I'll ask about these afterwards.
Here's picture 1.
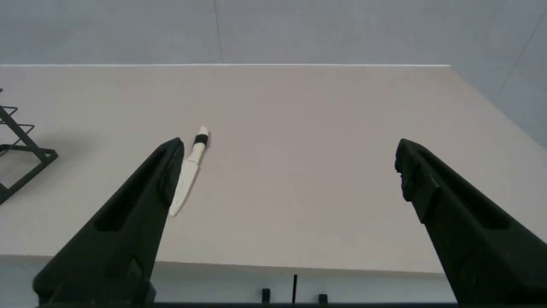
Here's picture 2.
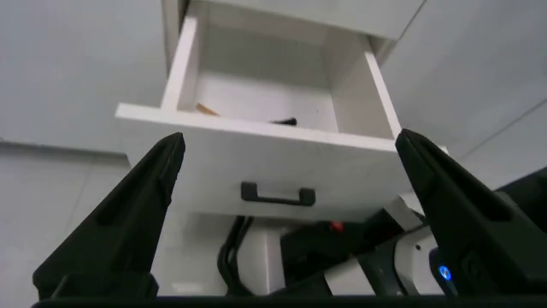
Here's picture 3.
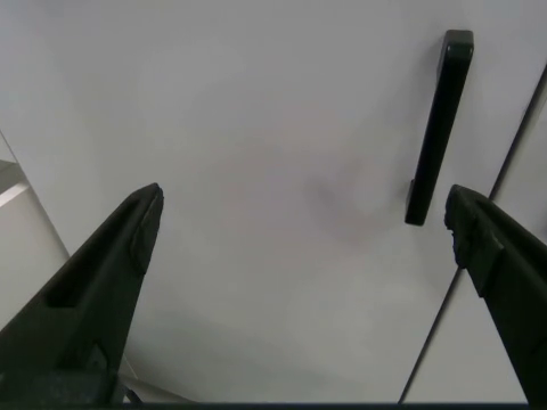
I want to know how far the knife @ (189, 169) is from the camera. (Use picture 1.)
0.409 metres.

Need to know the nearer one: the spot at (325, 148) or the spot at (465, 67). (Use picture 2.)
The spot at (325, 148).

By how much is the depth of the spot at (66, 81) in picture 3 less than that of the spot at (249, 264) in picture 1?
0.055 metres.

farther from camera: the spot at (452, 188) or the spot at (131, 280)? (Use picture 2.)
The spot at (452, 188).

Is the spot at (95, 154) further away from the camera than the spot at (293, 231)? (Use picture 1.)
Yes.

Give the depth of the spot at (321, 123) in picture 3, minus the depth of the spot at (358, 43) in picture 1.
-0.521 metres.

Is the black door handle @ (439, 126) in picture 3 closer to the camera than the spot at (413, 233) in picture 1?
Yes.

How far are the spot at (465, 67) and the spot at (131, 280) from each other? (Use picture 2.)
0.619 metres.

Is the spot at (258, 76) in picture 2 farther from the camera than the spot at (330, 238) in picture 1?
Yes.

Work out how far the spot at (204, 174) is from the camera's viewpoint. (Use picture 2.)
0.348 metres.

